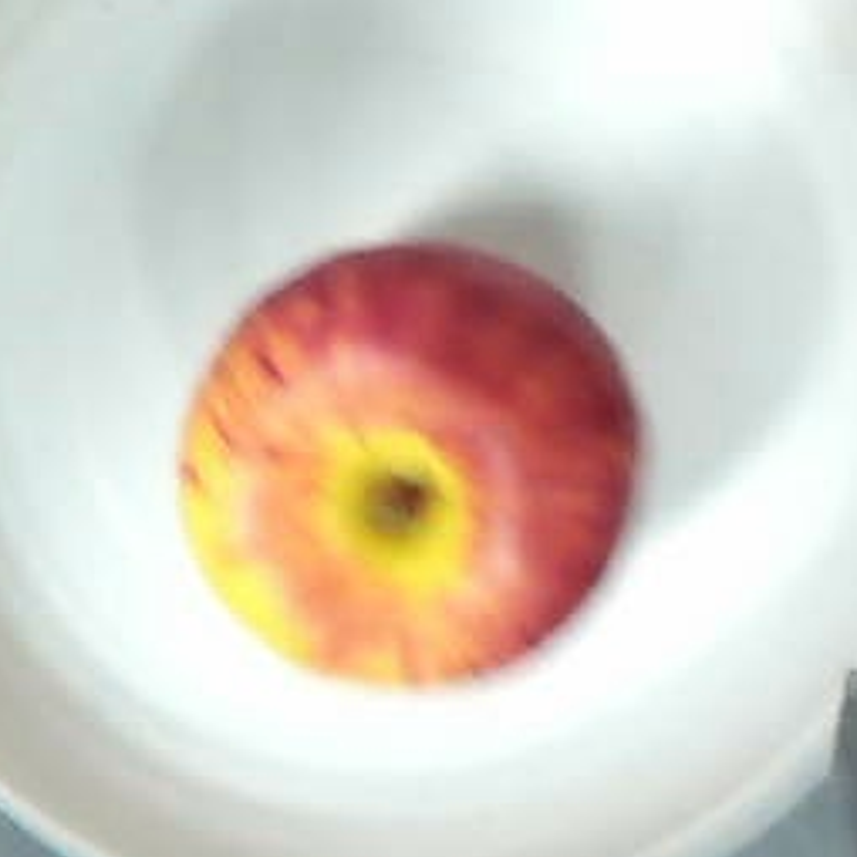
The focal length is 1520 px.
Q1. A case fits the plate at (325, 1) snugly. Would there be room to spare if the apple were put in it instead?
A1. yes

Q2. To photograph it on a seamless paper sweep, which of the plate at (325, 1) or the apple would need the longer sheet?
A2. the plate

